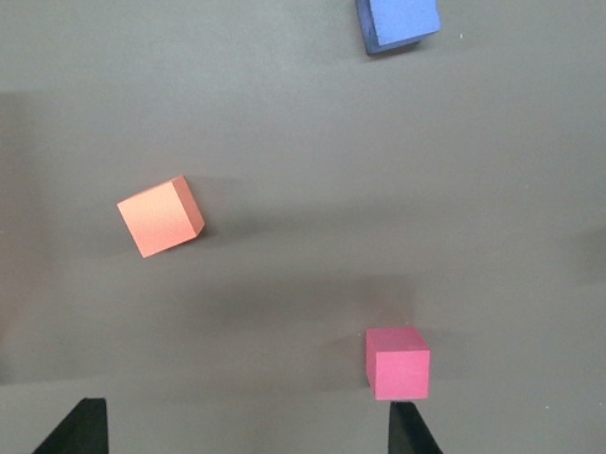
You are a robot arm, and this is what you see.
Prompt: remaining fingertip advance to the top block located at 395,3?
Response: Around 28.5 cm.

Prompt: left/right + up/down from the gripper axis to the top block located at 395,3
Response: 11.3 cm to the right; 24.3 cm up.

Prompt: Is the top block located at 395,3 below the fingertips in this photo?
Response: No.

